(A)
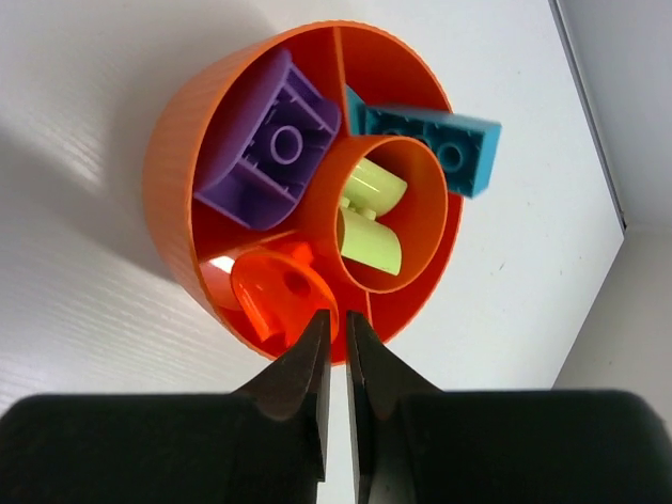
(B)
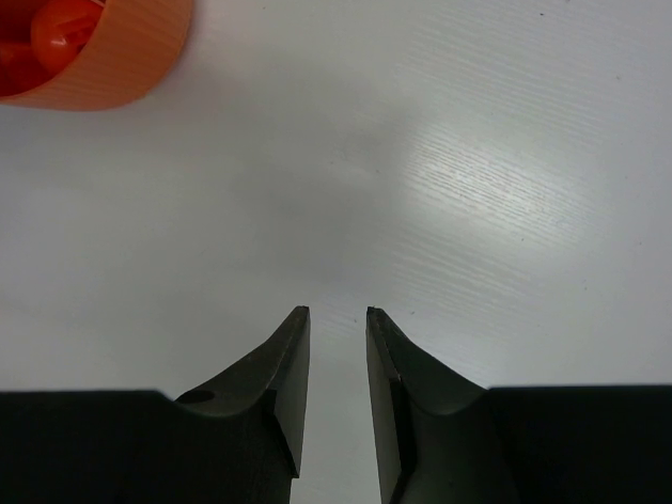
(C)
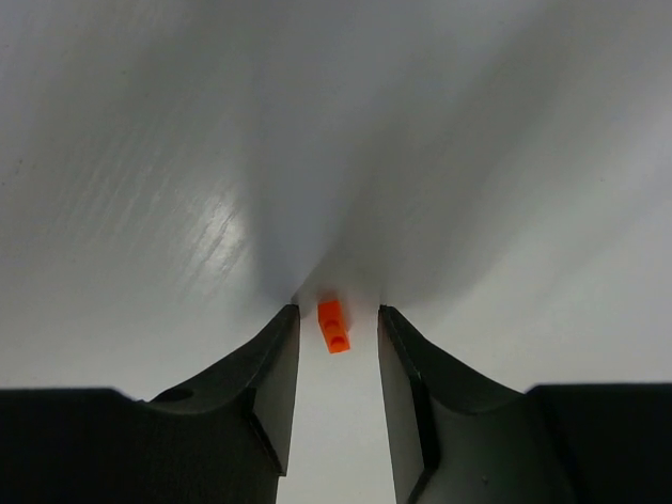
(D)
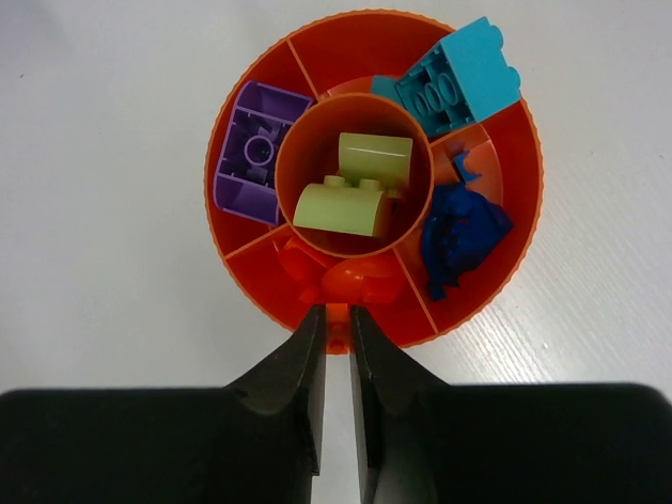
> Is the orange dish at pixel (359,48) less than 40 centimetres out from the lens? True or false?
true
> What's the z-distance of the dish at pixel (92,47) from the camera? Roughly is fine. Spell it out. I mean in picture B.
nineteen centimetres
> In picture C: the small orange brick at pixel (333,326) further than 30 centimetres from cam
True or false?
false
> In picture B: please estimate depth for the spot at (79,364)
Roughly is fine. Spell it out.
thirty-five centimetres
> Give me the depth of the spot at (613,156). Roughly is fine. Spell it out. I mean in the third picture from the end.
twenty-six centimetres
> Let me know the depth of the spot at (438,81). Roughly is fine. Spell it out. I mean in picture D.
sixteen centimetres
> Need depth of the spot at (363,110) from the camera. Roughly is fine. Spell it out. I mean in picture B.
twenty-seven centimetres
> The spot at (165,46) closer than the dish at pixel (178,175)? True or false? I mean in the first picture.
false
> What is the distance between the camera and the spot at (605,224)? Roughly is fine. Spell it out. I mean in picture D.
twenty-five centimetres
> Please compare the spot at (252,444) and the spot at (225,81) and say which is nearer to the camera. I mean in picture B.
the spot at (252,444)
